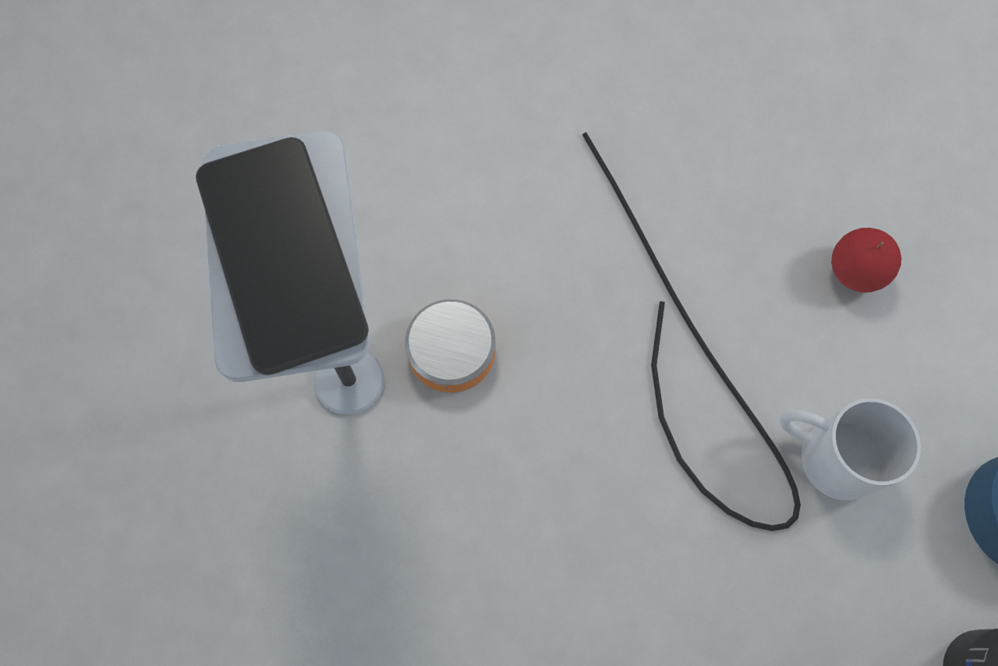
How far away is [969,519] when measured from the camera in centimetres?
82.2

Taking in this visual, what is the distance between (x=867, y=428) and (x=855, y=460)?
0.03 m

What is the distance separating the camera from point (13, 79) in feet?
3.19

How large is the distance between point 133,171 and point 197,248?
115mm

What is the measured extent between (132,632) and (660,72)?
0.76m

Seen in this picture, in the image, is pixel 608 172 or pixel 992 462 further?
pixel 608 172

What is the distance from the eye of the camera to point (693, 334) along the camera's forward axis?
0.88 meters

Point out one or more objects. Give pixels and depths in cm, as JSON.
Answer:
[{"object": "phone", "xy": [281, 256], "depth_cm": 56.9}]

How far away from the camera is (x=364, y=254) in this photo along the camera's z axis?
909mm

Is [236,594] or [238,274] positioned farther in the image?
[236,594]

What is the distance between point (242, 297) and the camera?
559mm

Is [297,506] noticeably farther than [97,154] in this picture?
No

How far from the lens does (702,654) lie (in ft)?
2.58

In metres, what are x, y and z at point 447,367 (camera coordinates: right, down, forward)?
(-0.047, 0.032, 0.834)

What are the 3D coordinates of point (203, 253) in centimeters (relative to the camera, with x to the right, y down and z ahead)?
(-29.7, -8.0, 90.8)

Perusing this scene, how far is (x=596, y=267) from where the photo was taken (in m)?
0.91

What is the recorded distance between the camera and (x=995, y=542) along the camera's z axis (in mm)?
793

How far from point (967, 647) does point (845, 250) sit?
0.36 metres
